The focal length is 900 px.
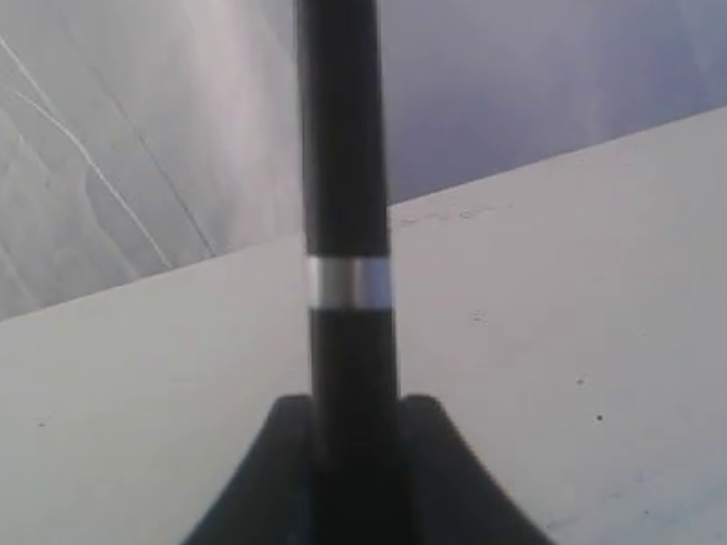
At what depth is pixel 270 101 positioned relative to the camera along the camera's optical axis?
65.5 centimetres

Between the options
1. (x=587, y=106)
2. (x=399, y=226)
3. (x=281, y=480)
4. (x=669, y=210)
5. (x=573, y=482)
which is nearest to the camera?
(x=281, y=480)

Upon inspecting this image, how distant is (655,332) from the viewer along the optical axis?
39.6 centimetres

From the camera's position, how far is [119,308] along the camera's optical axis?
651mm

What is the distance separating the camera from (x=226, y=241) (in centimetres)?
76.1

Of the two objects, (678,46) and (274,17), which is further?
(274,17)

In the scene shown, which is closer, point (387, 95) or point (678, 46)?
point (678, 46)

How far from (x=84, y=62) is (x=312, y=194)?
63.3 centimetres

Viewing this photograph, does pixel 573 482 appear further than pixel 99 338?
No

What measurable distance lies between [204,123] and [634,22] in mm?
321

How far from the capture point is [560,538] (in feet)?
1.11

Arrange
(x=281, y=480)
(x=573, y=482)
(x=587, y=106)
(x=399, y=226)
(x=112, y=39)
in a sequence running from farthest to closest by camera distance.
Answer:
1. (x=112, y=39)
2. (x=587, y=106)
3. (x=399, y=226)
4. (x=573, y=482)
5. (x=281, y=480)

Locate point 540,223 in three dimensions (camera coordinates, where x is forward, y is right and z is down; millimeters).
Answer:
(500, 98, -27)

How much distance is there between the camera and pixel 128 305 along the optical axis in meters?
0.65

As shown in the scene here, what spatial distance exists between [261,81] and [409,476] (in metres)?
0.57

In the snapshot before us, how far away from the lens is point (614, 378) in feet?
1.27

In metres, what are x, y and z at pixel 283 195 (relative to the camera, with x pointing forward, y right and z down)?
(0.709, -0.064, -0.061)

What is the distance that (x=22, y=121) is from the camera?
0.73 meters

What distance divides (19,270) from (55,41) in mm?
255

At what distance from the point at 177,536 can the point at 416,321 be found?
16.0cm

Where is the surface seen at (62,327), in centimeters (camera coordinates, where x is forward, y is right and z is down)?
(67.0, -22.5, 4.1)

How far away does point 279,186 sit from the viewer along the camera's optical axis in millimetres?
705
